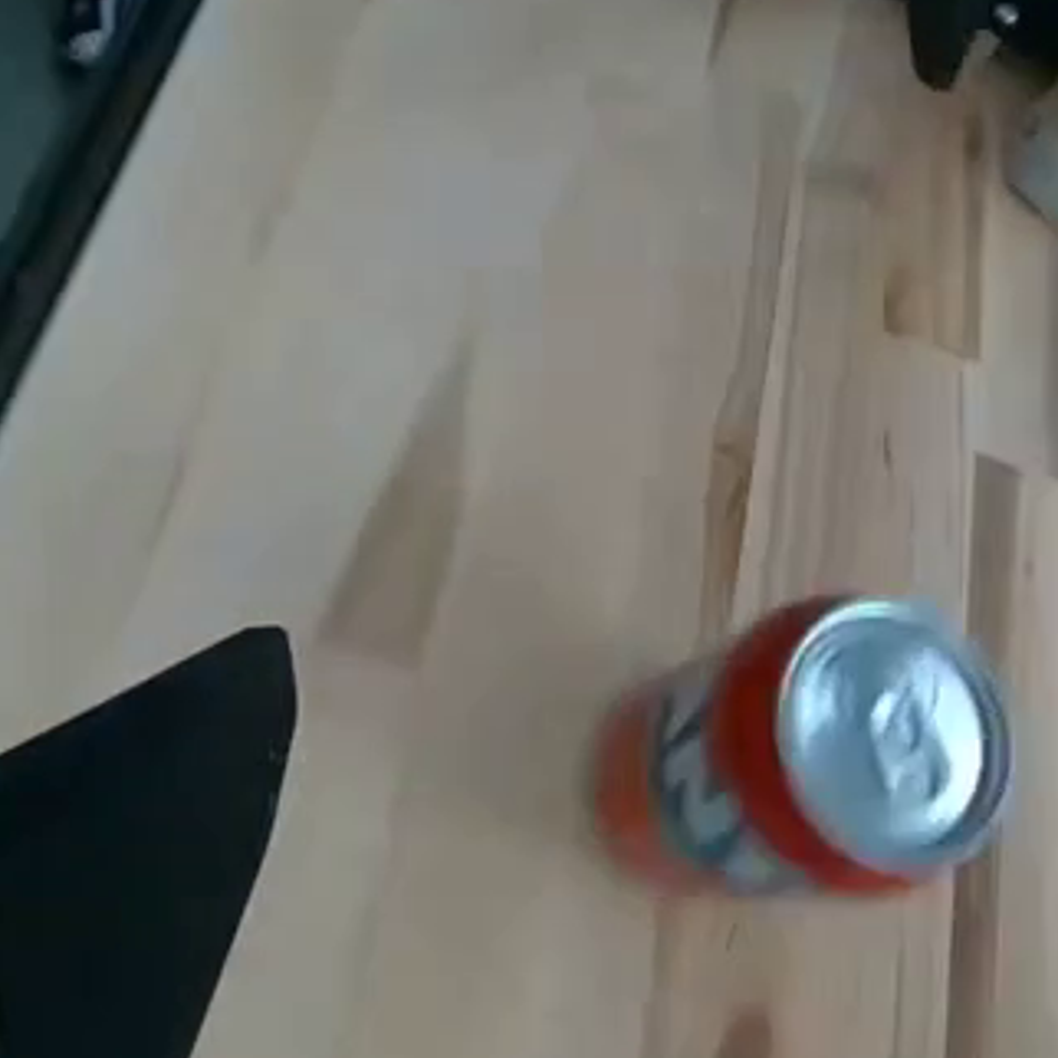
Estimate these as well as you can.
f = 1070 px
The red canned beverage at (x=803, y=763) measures 6.0 centimeters across.
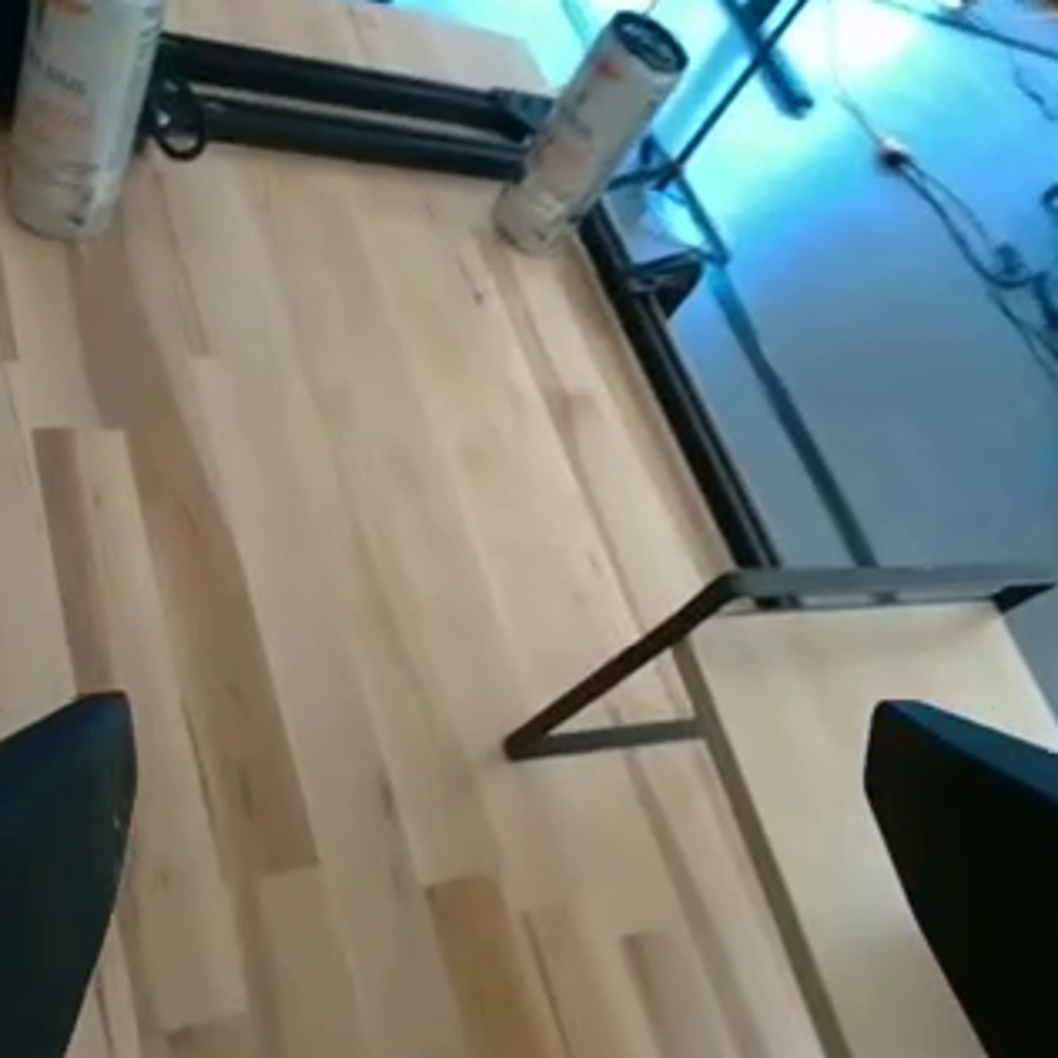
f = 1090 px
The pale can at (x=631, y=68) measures 5.3 centimeters across.
